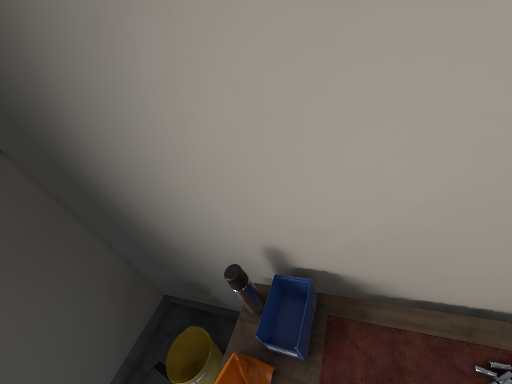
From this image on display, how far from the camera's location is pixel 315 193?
67.7 centimetres

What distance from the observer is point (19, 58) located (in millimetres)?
710

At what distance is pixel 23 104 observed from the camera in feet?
2.81

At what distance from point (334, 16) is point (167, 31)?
338mm

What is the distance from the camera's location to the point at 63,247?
1.37 meters

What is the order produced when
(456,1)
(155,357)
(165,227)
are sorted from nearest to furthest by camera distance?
(456,1) < (165,227) < (155,357)

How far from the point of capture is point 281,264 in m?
1.00

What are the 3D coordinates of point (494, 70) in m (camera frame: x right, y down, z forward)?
(0.372, -0.190, 0.379)

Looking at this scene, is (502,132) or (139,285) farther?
(139,285)

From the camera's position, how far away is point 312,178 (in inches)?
25.38

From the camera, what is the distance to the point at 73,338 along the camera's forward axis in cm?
138.9

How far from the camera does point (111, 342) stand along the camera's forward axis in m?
1.57

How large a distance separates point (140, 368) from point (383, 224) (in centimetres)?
188.4

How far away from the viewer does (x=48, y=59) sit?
675 mm

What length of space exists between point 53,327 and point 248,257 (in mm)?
1178

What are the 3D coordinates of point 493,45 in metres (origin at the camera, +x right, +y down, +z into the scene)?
(0.353, -0.218, 0.360)

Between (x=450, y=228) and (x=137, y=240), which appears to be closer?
(x=450, y=228)

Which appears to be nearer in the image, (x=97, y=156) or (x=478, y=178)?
(x=478, y=178)

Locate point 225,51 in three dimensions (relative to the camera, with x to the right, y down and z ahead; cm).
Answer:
(-6.3, -28.8, 49.8)

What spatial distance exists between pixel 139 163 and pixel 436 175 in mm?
874

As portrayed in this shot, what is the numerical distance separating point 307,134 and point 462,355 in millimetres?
766

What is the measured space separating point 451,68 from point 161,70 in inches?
22.83

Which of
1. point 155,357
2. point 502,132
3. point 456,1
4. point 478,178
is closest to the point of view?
point 456,1
